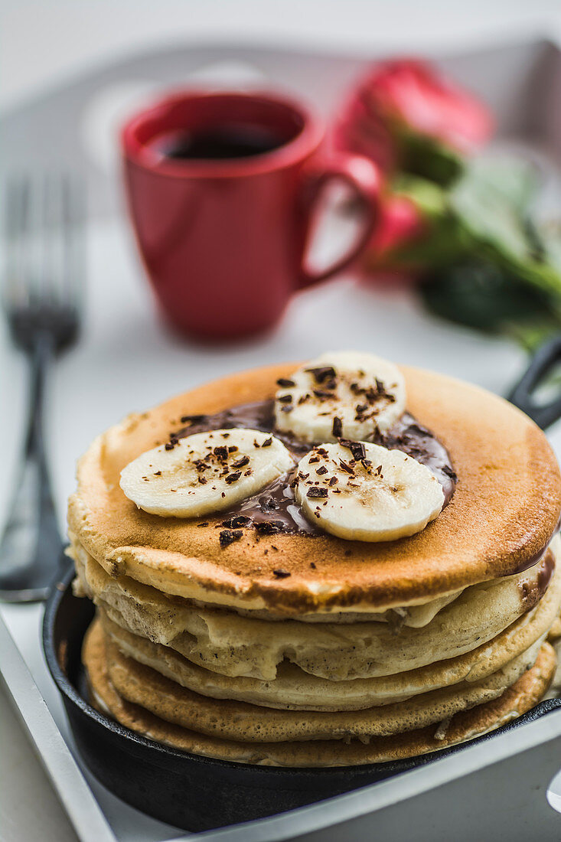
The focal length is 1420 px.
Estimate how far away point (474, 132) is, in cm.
54.8
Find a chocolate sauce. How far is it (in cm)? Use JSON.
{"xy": [282, 491], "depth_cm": 30.4}
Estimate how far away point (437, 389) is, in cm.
33.6
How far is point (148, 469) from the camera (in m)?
0.308
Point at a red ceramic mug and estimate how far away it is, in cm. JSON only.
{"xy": [233, 210], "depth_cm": 45.8}
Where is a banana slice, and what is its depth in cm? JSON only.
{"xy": [203, 471], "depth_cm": 30.5}
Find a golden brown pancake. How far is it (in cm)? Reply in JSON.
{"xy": [318, 748], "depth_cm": 30.1}
